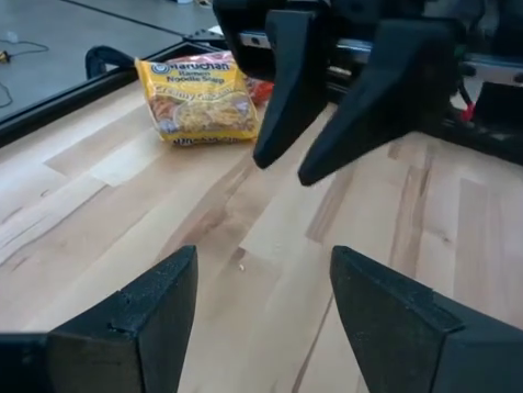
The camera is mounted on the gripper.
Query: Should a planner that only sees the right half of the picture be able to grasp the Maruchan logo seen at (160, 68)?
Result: no
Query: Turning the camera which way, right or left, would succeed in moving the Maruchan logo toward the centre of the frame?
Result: left
